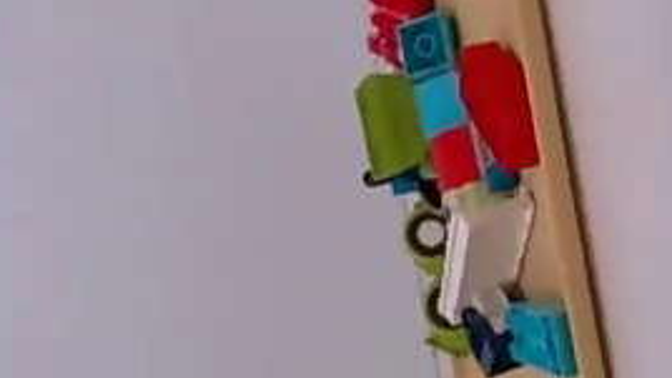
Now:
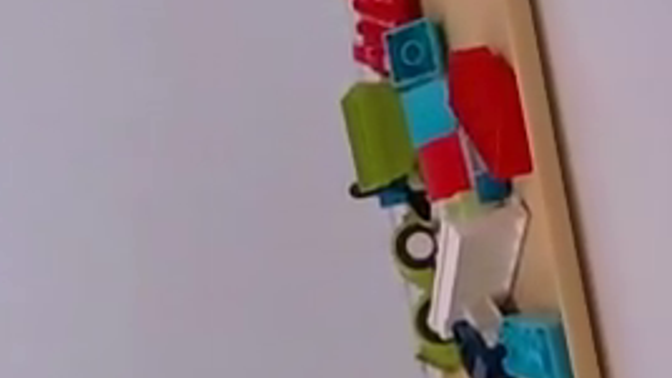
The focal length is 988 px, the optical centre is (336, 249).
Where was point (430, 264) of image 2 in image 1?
[440, 251]
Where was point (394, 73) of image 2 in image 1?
[408, 65]
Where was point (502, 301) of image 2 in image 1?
[510, 289]
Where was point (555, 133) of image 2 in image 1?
[561, 126]
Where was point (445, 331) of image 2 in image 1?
[454, 317]
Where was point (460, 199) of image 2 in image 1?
[469, 189]
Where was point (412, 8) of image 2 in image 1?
[425, 2]
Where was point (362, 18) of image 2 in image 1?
[376, 10]
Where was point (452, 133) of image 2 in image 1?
[463, 125]
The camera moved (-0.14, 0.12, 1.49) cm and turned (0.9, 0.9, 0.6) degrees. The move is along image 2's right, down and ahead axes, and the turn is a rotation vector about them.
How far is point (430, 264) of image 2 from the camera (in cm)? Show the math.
Same point in image 1: (440, 251)
Lens distortion: small
Corrected for the turn = (440, 251) rotated by (-0.9, -0.9, -0.6) degrees = (424, 265)
Shift in x = 424 - 430 = -6 px, too small to triangulate
Depth by eye ≈ 60.4 cm
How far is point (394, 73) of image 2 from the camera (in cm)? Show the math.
Same point in image 1: (408, 65)
Lens distortion: small
Corrected for the turn = (408, 65) rotated by (-0.9, -0.9, -0.6) degrees = (390, 81)
Shift in y = 81 - 73 = 8 px, too small to triangulate
Depth by eye ≈ 56.2 cm
